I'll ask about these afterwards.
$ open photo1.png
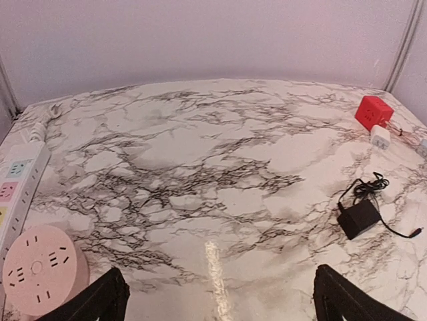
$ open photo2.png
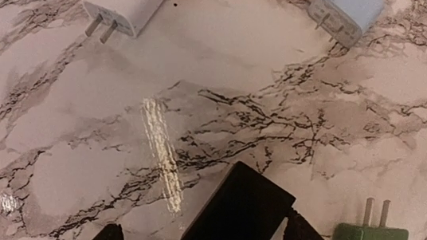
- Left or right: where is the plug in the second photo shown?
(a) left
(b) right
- (a) left
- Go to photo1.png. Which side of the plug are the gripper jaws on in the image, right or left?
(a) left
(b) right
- (a) left
